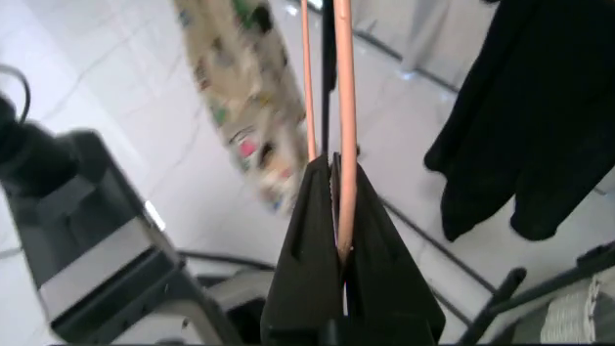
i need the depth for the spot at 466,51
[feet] 4.7ft
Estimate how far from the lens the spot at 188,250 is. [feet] 3.7ft
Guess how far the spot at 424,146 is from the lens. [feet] 4.5ft
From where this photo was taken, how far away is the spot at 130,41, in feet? 6.0ft
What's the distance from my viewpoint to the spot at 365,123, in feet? 4.8ft
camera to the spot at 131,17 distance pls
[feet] 6.5ft
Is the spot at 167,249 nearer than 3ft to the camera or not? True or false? true
